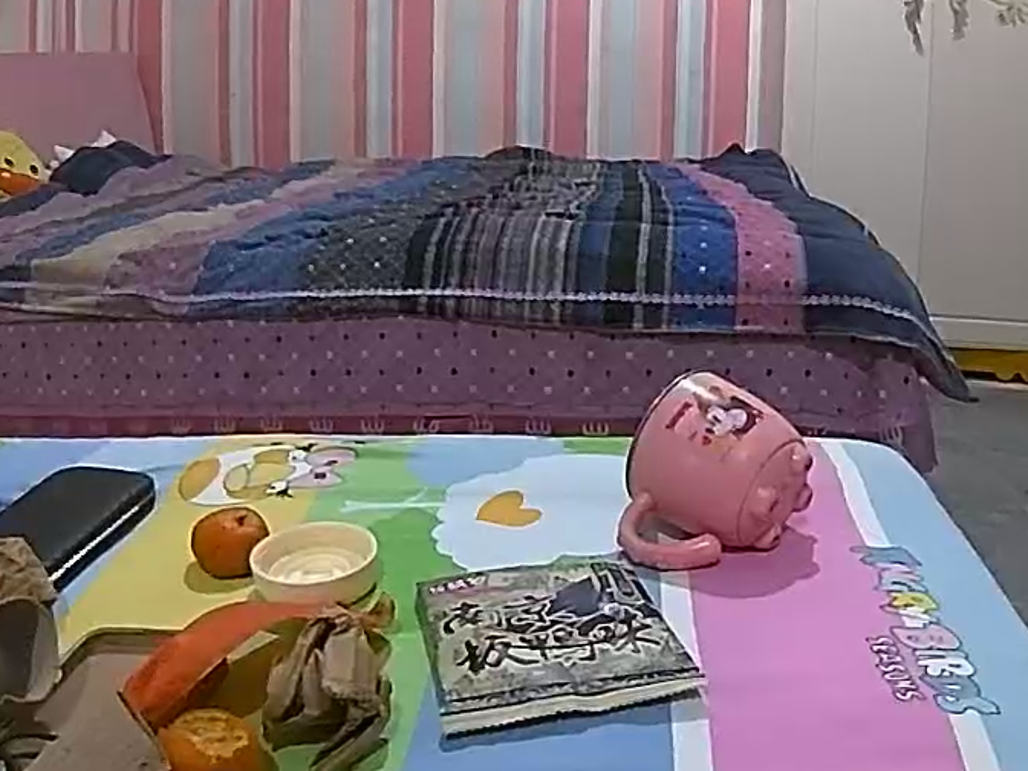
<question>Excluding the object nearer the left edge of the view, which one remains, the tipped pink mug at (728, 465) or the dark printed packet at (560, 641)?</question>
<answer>the tipped pink mug</answer>
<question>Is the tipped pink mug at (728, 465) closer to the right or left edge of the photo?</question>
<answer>right</answer>
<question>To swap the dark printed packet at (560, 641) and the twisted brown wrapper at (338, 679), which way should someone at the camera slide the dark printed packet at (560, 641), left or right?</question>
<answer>left</answer>
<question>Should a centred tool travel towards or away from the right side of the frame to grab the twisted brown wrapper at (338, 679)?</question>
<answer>away from</answer>
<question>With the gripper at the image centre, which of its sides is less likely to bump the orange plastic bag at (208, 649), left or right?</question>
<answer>right</answer>
